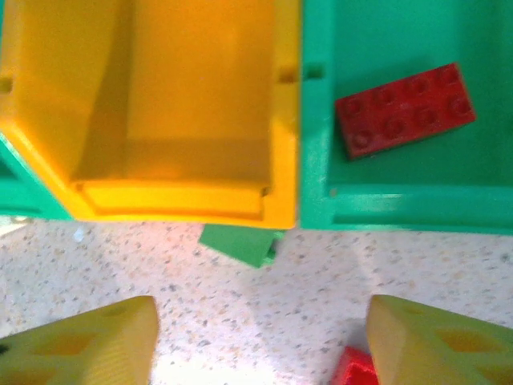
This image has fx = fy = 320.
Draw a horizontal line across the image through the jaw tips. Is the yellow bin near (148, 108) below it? no
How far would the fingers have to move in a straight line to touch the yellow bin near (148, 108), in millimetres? 155
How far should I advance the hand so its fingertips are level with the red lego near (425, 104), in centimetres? 9.3
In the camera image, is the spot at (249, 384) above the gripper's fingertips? no
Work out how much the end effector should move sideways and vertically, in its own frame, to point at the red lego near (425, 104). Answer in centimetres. 8.2 to the right and 4.4 up
